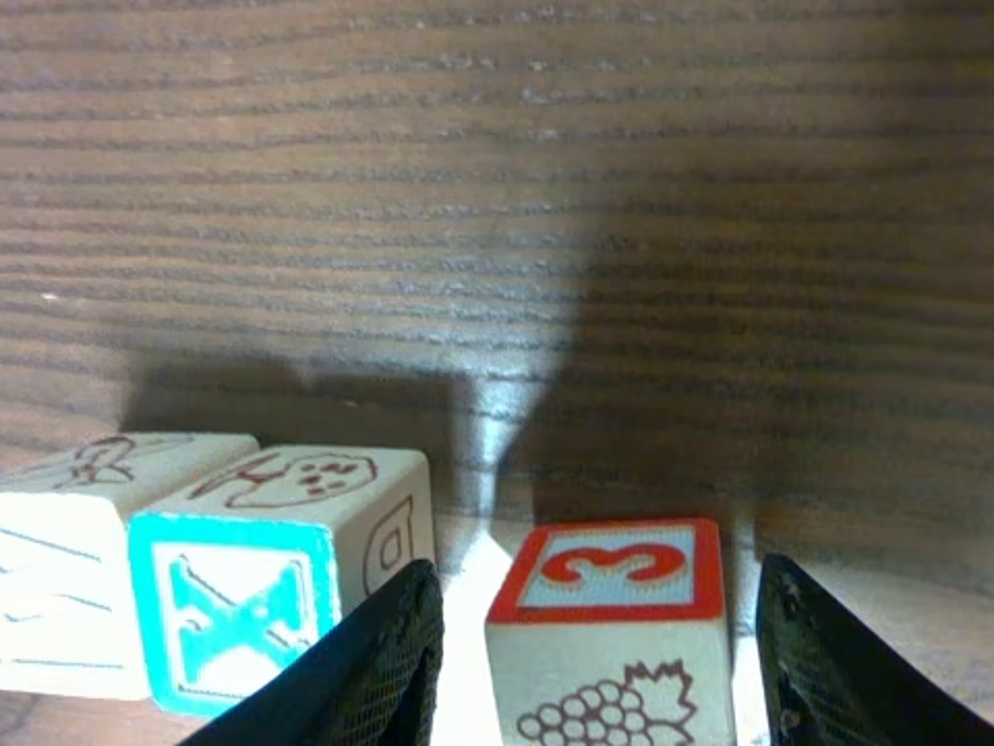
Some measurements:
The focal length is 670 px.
How far would the fingers have to move in a straight line to touch the cream cube located at (274, 541)?
A. 4 cm B. 3 cm
A.

Gripper-to-whitish block located at (605, 614) alignment offset, please. Roughly is fine.
right 0 cm, up 1 cm

